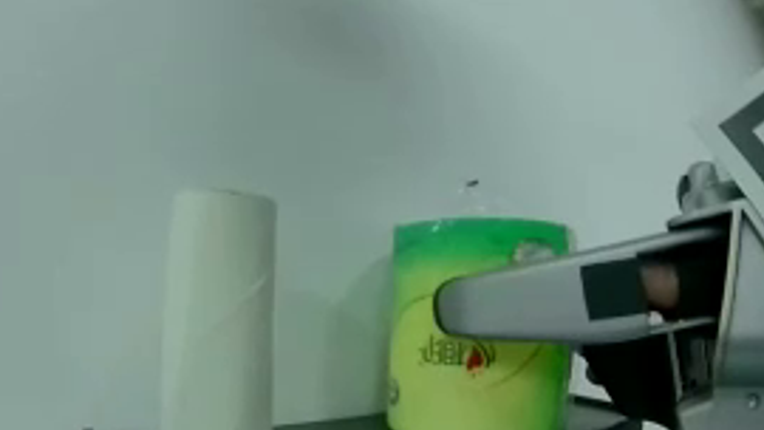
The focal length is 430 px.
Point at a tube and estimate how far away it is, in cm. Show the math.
Position in the image: (219, 335)
Endpoints: (161, 338), (272, 340)
Size in pixels = sqrt((272 - 161)**2 + (340 - 338)**2) = 111 px
True size ~ 3.6 cm
Distance from the camera = focal length * true size / size in pixels = 430 * 3.6 / 111 = 13.9 cm
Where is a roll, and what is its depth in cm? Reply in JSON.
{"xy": [471, 383], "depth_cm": 17.1}
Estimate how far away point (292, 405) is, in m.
0.211
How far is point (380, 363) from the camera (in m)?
0.237
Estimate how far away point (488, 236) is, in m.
0.175
